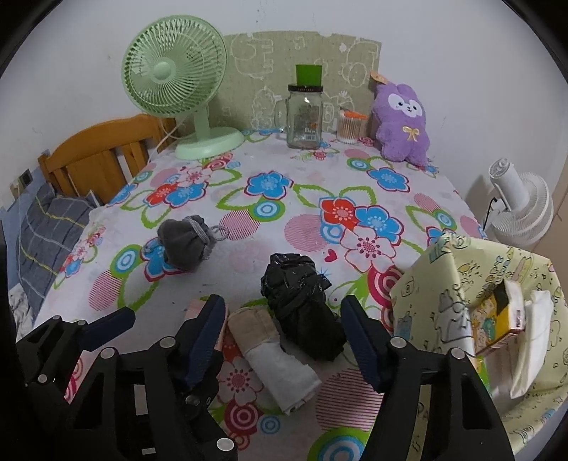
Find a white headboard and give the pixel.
I can't spot any white headboard.
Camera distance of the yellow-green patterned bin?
Depth: 118 mm.
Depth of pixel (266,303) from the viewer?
Around 200 mm.
